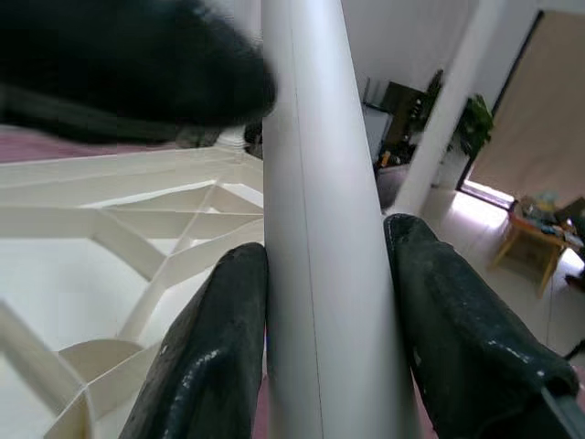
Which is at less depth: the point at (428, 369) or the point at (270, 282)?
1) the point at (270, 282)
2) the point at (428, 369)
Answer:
2
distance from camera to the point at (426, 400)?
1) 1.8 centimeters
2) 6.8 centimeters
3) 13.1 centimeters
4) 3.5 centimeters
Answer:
2
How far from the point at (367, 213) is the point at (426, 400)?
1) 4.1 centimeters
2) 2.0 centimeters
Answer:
1
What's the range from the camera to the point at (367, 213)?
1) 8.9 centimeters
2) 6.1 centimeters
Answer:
1
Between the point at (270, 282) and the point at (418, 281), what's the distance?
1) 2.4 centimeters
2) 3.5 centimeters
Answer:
2
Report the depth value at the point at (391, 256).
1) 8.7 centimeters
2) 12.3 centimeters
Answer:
1
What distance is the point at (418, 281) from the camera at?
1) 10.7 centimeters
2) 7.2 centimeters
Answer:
2
